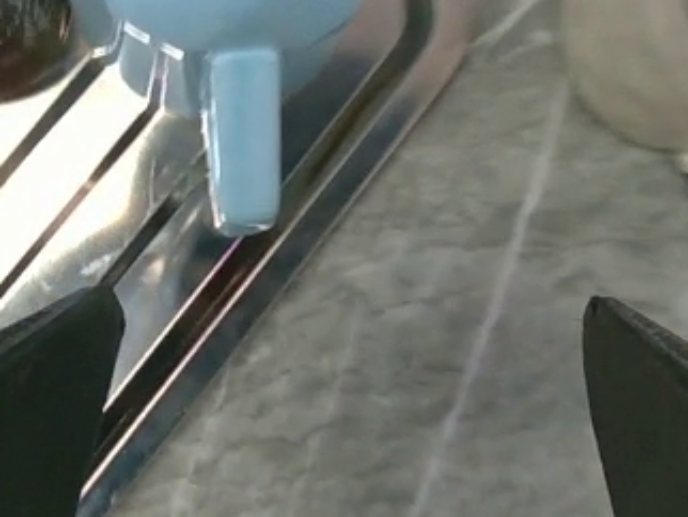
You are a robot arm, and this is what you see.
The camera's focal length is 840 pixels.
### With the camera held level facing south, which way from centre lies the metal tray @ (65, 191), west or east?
East.

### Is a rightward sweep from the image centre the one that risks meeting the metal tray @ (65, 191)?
No.

